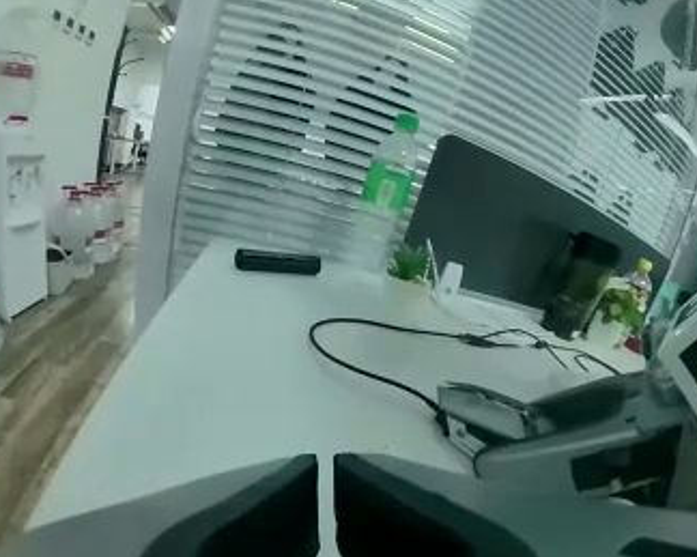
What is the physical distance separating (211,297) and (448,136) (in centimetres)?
41.5

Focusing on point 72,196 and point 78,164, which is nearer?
point 72,196

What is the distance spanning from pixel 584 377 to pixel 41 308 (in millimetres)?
1961

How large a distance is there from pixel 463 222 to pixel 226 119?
0.409 meters

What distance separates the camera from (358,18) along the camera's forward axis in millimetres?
443

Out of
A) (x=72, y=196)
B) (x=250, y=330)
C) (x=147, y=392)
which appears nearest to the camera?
(x=147, y=392)

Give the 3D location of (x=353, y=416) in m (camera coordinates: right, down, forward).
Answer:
(0.004, 0.091, 0.203)

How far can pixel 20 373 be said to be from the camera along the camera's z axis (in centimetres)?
80.2

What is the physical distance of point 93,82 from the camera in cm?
155.6

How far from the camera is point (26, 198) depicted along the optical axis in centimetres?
99.4

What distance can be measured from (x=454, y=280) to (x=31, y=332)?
1.607 meters

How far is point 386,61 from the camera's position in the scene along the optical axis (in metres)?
0.474

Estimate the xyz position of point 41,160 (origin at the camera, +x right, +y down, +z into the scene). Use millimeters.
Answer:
(-1321, -550, 1034)

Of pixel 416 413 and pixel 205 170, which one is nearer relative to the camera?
pixel 416 413

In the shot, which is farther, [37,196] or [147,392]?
[37,196]

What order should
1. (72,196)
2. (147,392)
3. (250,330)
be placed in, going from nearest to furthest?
(147,392) → (250,330) → (72,196)

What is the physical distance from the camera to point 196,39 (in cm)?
37.1

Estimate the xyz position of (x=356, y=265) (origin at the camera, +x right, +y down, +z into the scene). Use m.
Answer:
(0.013, -0.022, 0.541)

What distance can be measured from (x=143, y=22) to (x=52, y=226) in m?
2.754

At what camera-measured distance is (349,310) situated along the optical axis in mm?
366

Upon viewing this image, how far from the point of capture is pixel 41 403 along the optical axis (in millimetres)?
749

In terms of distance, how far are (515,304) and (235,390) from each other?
0.588 metres

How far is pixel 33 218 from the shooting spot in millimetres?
1056
